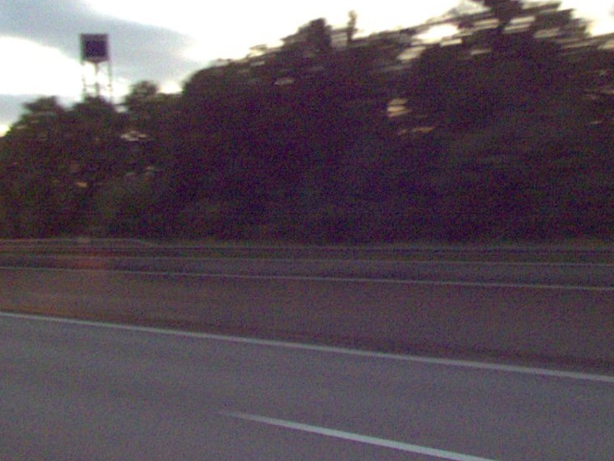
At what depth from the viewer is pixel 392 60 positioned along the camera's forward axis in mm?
44093

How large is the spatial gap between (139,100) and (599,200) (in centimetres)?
4244

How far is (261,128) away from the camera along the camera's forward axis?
170 ft

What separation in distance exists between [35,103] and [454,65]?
39.9m

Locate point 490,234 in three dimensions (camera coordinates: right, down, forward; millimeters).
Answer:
(8183, 147, 38216)

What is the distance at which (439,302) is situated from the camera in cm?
1088

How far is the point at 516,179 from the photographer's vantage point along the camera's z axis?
3726 centimetres

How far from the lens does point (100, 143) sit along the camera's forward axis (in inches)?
2581

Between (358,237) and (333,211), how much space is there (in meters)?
2.28

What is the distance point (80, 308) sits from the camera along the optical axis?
53.7 ft

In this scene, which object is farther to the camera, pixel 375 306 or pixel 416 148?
pixel 416 148

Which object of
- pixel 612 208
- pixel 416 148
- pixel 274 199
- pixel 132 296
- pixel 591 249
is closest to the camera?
pixel 132 296

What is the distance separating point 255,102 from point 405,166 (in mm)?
11438

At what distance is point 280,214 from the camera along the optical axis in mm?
49390

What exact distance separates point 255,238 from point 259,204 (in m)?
5.67

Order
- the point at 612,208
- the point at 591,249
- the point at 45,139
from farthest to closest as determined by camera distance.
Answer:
the point at 45,139
the point at 612,208
the point at 591,249

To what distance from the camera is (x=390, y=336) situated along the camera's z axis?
1128cm

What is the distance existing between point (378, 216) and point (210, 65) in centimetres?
2358

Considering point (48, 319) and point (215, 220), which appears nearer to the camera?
point (48, 319)

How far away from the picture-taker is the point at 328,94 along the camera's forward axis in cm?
5246

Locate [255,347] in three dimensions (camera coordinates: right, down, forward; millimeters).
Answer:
(-684, 1522, 11707)

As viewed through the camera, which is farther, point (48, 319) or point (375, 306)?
point (48, 319)

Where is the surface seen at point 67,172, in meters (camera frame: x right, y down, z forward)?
(-18.35, -4.34, 67.12)
